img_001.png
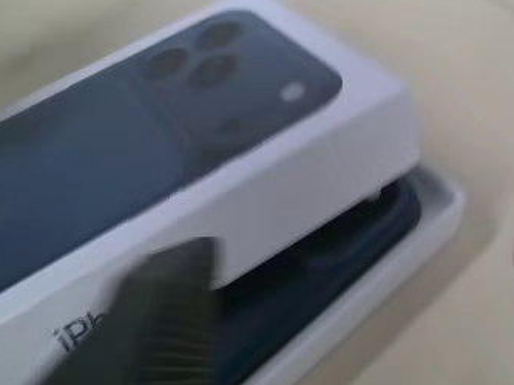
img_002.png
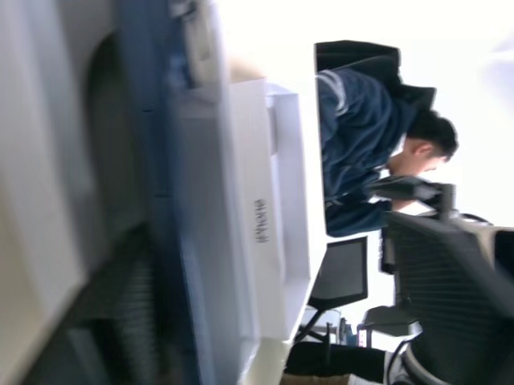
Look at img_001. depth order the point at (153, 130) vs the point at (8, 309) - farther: The point at (153, 130)
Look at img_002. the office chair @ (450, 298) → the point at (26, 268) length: 9.9 cm
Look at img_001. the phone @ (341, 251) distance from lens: 16.6 cm
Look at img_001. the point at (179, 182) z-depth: 15.0 cm
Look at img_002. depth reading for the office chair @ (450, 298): 7.0 cm
